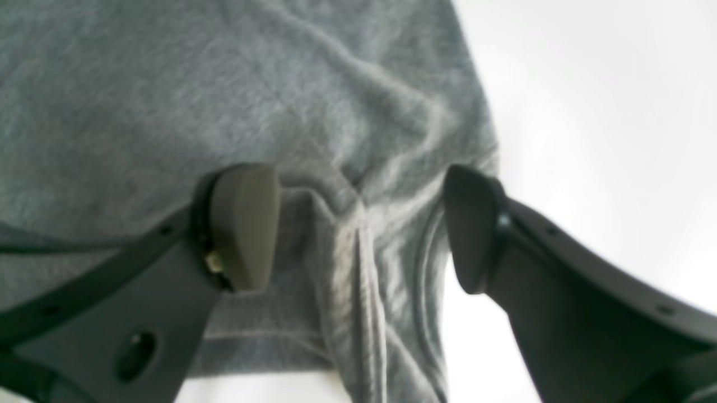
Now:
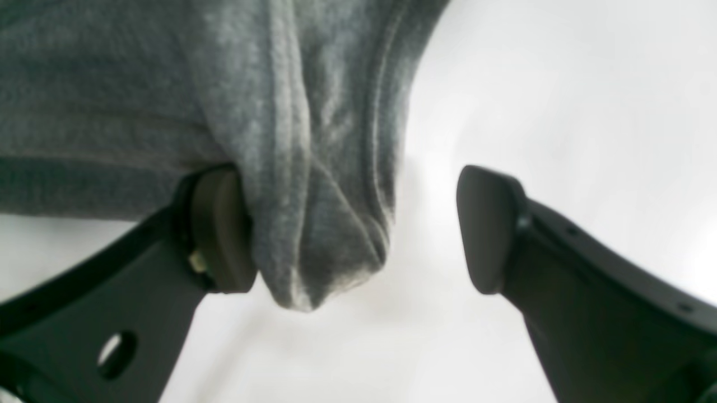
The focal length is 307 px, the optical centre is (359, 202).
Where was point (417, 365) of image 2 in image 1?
out of view
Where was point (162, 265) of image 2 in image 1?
on the gripper
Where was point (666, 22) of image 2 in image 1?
[591, 207]
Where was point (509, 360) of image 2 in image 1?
out of view
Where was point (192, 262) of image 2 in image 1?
on the gripper
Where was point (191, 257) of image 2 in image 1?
on the gripper
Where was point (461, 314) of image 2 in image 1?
out of view
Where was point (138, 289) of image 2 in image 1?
on the gripper
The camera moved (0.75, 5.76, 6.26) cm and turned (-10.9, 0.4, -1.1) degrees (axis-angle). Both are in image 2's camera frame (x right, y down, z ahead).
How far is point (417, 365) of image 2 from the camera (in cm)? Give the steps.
In image 1: out of view, so can't triangulate
Depth: about 15.7 cm
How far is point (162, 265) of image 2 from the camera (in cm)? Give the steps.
In image 1: it moves with the camera, so can't triangulate
Depth: about 6.7 cm
